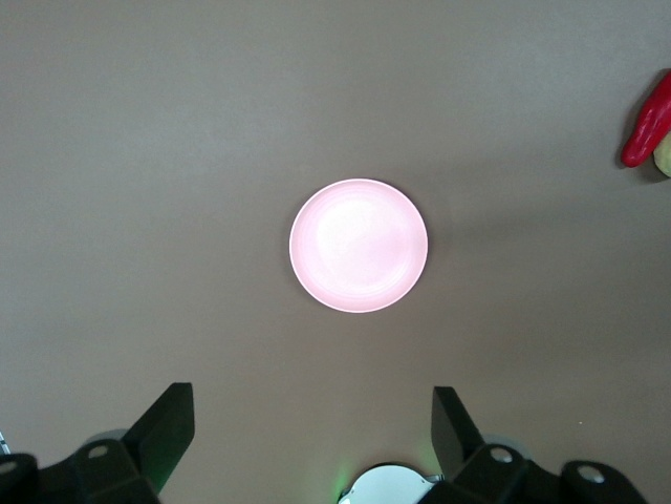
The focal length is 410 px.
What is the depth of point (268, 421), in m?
0.693
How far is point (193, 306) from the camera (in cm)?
63.9
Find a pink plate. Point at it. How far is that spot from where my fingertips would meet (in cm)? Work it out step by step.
Where the fingertips would meet: pixel (313, 410), depth ≈ 16.4 cm
Pink plate: pixel (359, 246), depth ≈ 60.5 cm
Ahead = object depth − fingertip depth = 60.5 − 16.4 = 44.1 cm
Right of the fingertips ≈ 4.0 cm
Down from the fingertips ≈ -7.8 cm
Distance = √(ahead² + right² + down²) = √(44.1² + 4.0² + (-7.8)²) = 45.0 cm
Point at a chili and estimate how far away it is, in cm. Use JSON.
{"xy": [647, 124], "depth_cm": 53.5}
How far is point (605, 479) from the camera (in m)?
0.093
